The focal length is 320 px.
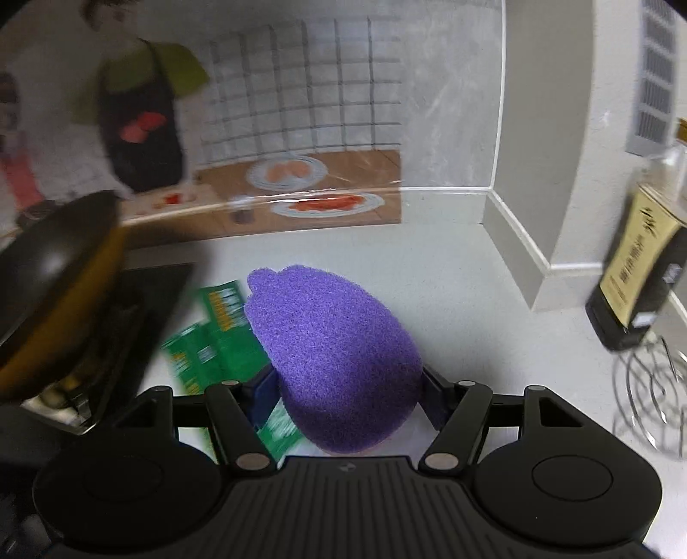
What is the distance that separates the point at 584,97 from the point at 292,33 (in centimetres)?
34.0

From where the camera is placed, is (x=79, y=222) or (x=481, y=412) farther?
(x=79, y=222)

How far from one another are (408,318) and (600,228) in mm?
247

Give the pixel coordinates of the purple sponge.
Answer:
(335, 357)

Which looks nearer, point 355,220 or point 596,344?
point 596,344

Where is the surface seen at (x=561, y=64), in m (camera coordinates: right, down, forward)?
(0.214, -0.229, 0.204)

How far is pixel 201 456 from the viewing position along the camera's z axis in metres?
0.054

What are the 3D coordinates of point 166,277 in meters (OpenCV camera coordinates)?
(-0.272, -0.023, 0.425)

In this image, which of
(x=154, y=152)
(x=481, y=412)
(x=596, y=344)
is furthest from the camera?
(x=154, y=152)

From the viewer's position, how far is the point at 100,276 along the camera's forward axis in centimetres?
23.2

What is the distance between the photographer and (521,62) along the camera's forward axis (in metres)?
0.274

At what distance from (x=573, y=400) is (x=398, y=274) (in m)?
0.257

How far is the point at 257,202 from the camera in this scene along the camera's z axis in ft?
1.509

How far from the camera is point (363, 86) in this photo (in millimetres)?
355

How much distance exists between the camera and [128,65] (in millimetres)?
291

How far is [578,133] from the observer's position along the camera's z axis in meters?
0.217

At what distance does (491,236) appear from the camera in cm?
44.2

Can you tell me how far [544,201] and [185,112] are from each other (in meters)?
0.485
